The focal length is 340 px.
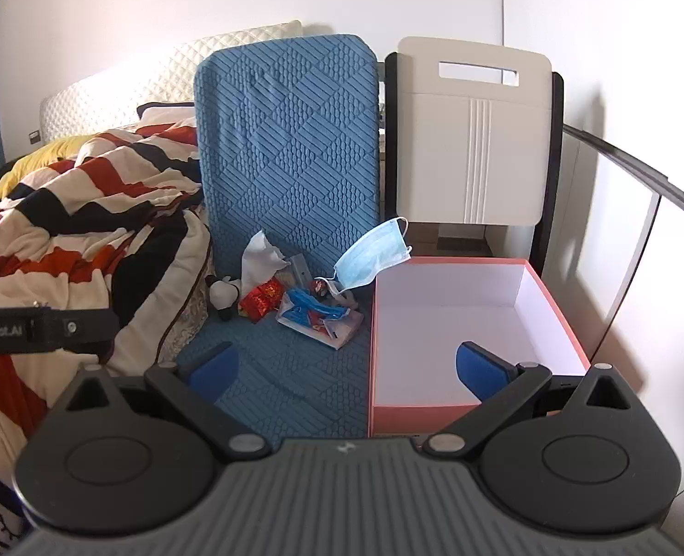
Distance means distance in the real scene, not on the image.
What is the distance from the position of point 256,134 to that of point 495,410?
2.057ft

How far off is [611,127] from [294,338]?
0.78 meters

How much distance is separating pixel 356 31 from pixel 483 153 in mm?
1019

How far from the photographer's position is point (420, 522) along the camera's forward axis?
40 millimetres

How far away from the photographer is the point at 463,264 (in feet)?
2.05

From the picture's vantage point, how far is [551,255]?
0.81 metres

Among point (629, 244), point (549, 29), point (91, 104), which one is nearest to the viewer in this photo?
point (629, 244)

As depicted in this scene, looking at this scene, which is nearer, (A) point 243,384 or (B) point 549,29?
(A) point 243,384

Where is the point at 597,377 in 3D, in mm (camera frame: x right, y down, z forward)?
(70, 28, 72)

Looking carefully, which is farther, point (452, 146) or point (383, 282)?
point (383, 282)

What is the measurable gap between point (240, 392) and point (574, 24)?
1097mm

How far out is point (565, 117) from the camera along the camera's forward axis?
689 mm

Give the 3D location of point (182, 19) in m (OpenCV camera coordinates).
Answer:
(-0.773, -1.216, 1.139)

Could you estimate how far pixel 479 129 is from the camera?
0.53m

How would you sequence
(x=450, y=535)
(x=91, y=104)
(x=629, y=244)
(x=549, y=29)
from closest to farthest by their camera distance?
(x=450, y=535)
(x=629, y=244)
(x=549, y=29)
(x=91, y=104)

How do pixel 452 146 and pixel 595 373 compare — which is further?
pixel 452 146

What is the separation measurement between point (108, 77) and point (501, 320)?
2.00 metres

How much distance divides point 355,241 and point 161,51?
1.40 metres

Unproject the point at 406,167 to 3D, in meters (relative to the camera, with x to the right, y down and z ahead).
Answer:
(0.114, -0.196, 0.575)

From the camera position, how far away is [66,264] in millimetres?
472

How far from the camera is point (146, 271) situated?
0.55 m

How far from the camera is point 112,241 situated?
556 mm

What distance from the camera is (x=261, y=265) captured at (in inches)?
27.79
